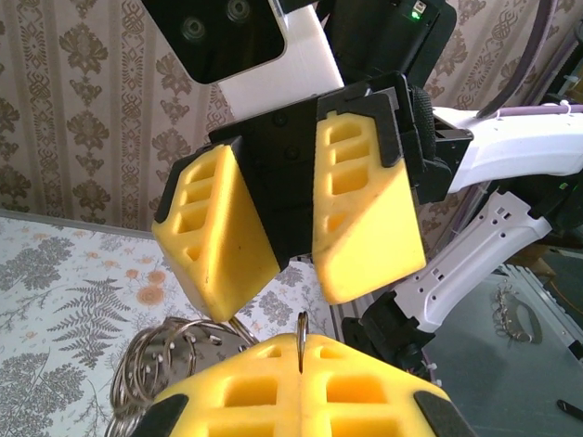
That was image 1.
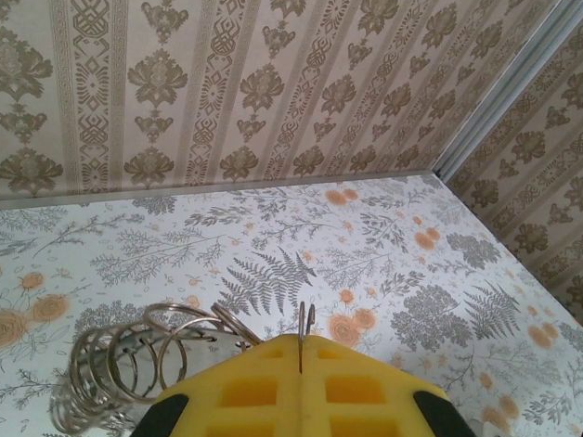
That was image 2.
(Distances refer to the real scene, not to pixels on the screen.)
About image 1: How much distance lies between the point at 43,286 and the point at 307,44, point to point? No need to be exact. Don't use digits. five hundred seventy-three millimetres
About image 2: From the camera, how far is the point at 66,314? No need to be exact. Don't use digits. three hundred sixty-six millimetres
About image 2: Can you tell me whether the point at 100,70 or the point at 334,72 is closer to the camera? the point at 100,70
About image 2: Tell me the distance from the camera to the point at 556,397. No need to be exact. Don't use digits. five hundred thirteen millimetres
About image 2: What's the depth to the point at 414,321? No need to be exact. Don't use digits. five hundred twenty-two millimetres
